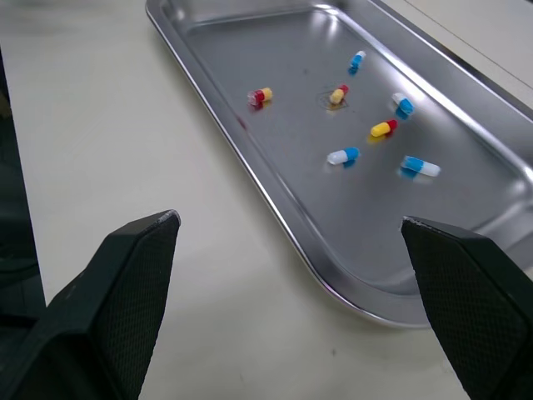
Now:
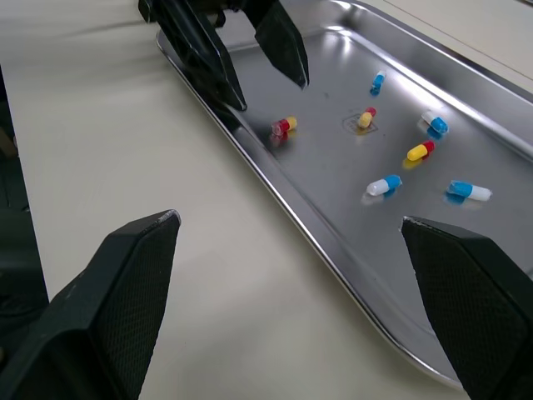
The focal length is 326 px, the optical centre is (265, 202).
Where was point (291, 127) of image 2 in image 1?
[267, 98]
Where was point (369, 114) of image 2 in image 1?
[341, 91]
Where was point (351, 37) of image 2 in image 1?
[337, 17]
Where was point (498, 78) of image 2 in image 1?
[466, 66]
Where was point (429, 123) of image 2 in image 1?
[397, 104]
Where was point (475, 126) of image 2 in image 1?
[439, 109]
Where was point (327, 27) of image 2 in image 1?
[316, 5]
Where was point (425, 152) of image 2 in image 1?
[388, 130]
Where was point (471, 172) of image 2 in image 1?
[427, 150]
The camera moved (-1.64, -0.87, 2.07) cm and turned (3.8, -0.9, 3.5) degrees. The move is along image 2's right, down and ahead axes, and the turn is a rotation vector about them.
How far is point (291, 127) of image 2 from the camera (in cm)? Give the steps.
In image 1: (267, 98)
Lens distortion: small
Without the rotation = (267, 98) rotated by (-3.8, 0.9, -3.5) degrees = (266, 121)
Shift in x = 266 − 291 = -25 px
Pixels from centre = 266 − 265 = 1 px
Depth = (focal length × move right − pixels from centre × move ahead) ÷ shift = (326 × (-1.64) − 1 × 2.07) ÷ (-25) = (-534.64 − 2.07) ÷ (-25) = -536.71 ÷ (-25) = 21.5 cm
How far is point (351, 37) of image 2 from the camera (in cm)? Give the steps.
In image 1: (337, 17)
Lens distortion: small
Without the rotation = (337, 17) rotated by (-3.8, 0.9, -3.5) degrees = (329, 40)
Shift in x = 329 − 351 = -22 px
Pixels from centre = 329 − 265 = 64 px
Depth = (focal length × move right − pixels from centre × move ahead) ÷ shift = (326 × (-1.64) − 64 × 2.07) ÷ (-22) = (-534.64 − 132.48) ÷ (-22) = -667.12 ÷ (-22) = 30.3 cm
